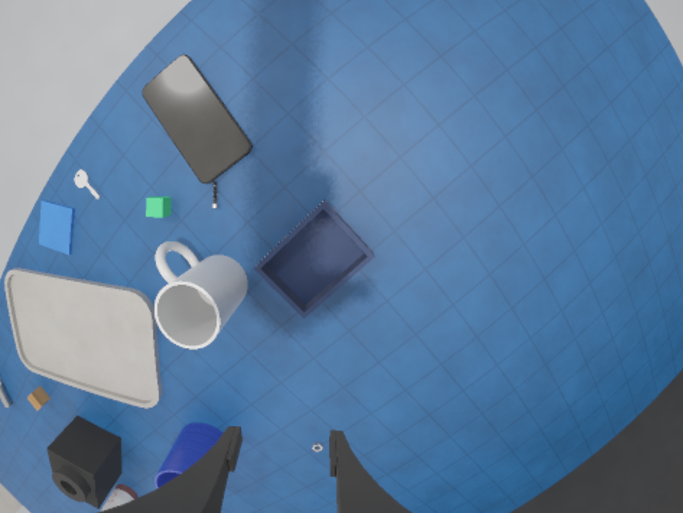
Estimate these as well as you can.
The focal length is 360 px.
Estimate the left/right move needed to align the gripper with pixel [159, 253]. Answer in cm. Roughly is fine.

14 centimetres left.

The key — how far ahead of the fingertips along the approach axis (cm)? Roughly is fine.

~30 centimetres.

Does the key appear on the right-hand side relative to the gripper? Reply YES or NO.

NO.

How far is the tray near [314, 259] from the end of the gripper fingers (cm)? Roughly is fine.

~29 centimetres.

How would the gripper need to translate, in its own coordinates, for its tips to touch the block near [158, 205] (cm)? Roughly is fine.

17 centimetres left, 4 centimetres up, 28 centimetres forward.

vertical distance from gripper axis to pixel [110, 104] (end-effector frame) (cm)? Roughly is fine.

17 centimetres up.

